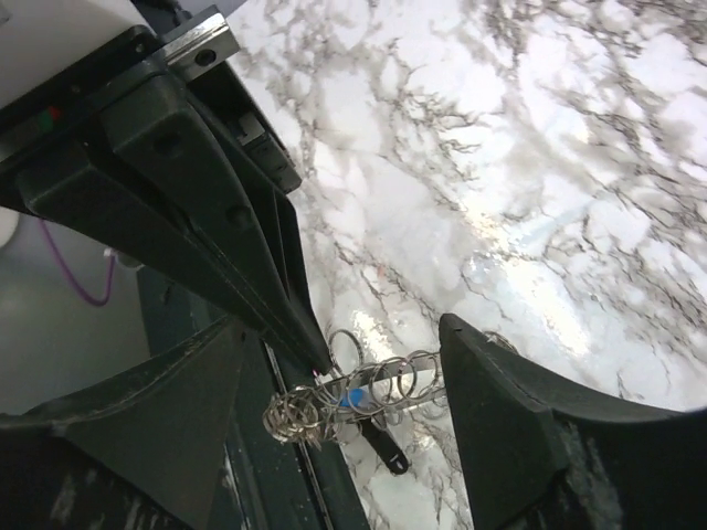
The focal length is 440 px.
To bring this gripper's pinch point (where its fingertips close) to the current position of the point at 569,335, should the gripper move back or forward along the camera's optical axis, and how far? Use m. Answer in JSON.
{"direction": "forward", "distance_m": 0.143}

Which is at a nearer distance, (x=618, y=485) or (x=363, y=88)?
(x=618, y=485)

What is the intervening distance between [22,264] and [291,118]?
454 mm

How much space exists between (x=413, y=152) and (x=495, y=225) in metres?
0.11

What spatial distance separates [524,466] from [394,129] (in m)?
0.38

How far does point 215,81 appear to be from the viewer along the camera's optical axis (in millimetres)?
145

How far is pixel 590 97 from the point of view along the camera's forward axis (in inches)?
13.43

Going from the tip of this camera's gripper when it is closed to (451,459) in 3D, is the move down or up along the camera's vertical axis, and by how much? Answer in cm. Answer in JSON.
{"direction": "down", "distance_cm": 11.3}

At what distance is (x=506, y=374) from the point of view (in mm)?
90

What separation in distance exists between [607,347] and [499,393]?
0.24m

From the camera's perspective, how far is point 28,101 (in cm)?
10.8

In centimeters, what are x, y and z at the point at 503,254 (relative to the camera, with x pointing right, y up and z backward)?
(11.1, 1.0, -32.9)

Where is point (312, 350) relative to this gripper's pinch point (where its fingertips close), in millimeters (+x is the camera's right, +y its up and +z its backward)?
(-12, -13, -23)

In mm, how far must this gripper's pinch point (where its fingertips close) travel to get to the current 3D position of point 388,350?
201

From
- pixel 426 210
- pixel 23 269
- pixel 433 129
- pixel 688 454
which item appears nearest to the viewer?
pixel 688 454

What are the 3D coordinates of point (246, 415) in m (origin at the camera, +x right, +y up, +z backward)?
(-0.096, -0.129, -0.377)

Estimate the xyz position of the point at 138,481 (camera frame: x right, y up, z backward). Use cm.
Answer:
(-4.0, -3.9, -7.8)

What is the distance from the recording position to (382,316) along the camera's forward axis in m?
0.35

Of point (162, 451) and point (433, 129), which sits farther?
point (433, 129)

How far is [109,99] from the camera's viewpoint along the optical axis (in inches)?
4.17

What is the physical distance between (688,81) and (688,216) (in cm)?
10.9

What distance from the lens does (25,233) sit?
635 millimetres

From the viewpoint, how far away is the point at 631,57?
0.34 meters

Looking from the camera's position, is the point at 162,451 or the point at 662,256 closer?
the point at 162,451

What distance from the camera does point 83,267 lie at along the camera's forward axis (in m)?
0.55

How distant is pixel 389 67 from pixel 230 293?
369mm

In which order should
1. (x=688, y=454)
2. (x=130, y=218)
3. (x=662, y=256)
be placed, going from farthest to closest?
(x=662, y=256), (x=130, y=218), (x=688, y=454)
